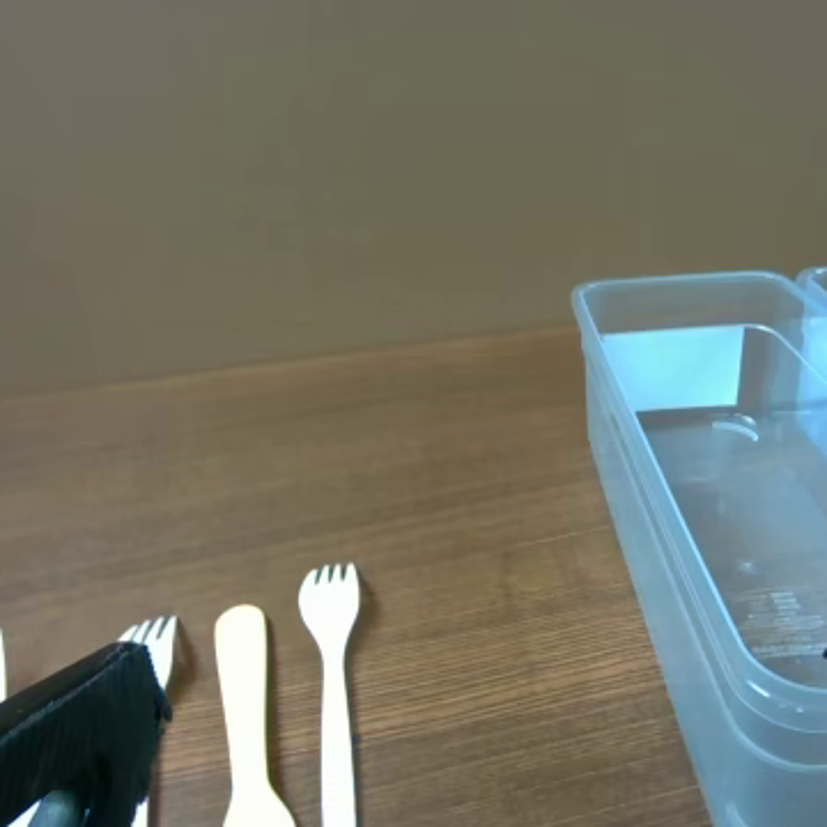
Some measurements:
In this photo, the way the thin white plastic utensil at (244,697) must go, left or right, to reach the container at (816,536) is right.
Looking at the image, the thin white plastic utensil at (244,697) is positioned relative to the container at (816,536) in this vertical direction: down.
